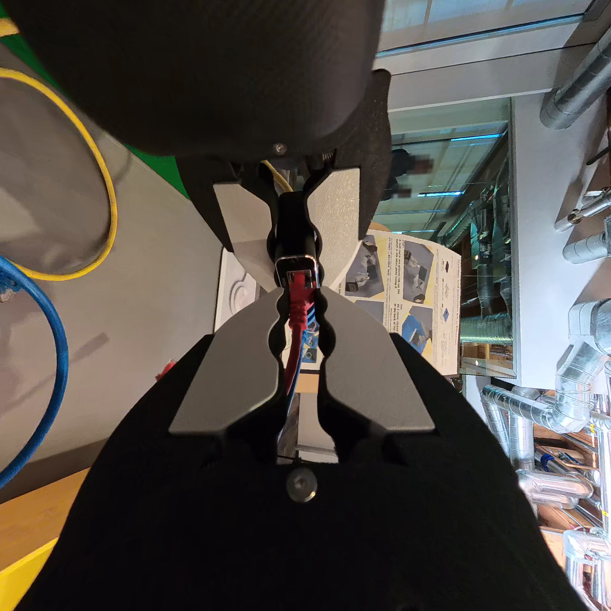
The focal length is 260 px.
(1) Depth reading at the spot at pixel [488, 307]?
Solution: around 396 centimeters
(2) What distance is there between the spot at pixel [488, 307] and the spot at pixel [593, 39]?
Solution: around 297 centimeters
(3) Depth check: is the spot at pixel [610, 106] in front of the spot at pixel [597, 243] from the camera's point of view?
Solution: no
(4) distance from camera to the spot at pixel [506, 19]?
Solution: around 233 centimeters
